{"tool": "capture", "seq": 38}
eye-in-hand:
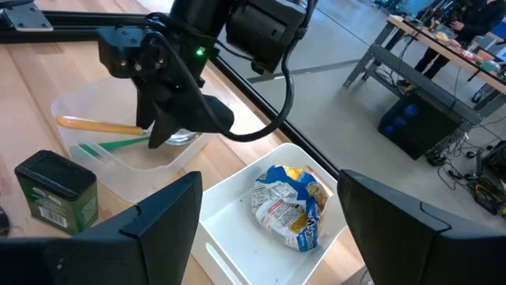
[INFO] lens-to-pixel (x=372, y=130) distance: 2.52 m
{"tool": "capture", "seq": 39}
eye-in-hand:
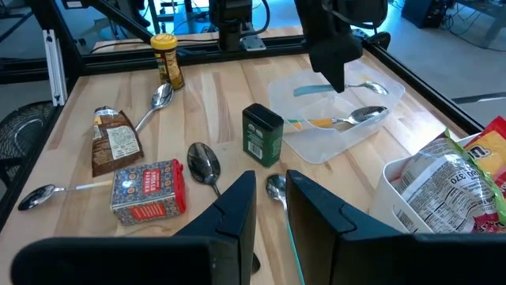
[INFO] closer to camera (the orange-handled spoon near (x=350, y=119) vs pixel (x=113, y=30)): The orange-handled spoon near (x=350, y=119)
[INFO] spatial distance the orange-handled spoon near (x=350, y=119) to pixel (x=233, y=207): 0.43 m
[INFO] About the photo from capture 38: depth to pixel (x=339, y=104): 2.64 m
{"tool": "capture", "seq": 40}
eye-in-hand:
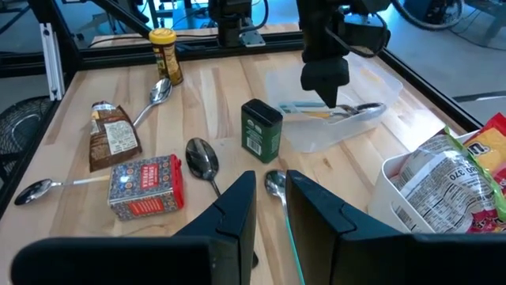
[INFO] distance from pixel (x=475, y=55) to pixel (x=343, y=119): 3.01 m
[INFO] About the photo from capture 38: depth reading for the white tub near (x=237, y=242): 0.33 m
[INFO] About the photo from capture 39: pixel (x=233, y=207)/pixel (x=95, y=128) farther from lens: Pixel (x=95, y=128)
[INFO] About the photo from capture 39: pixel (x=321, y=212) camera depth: 0.07 m
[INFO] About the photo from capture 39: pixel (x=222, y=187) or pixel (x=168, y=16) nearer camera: Pixel (x=222, y=187)
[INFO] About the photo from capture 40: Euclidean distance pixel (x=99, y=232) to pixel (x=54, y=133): 0.23 m
